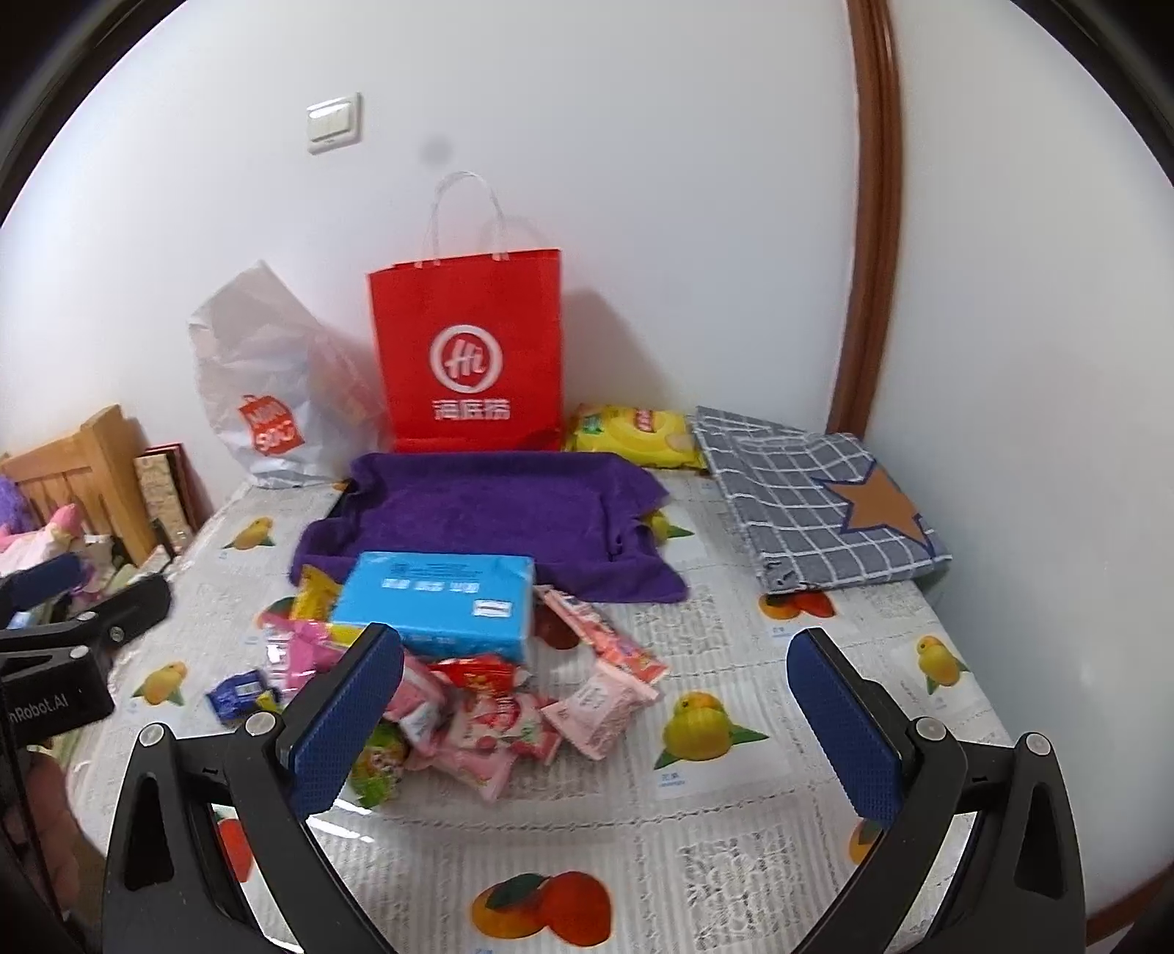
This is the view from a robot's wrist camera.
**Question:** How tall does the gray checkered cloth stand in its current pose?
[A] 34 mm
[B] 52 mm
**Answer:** B

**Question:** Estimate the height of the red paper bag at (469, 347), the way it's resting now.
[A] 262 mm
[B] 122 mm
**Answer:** A

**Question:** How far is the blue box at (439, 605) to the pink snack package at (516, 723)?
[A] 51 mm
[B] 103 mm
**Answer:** B

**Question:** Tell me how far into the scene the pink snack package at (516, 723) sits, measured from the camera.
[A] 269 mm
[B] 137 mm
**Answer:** A

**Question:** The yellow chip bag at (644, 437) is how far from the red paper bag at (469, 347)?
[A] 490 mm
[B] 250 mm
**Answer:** B

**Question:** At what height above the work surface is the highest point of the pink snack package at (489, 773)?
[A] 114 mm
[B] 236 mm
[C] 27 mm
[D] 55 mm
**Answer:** C

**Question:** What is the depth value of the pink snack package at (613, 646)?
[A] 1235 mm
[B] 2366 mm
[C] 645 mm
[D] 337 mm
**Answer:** D

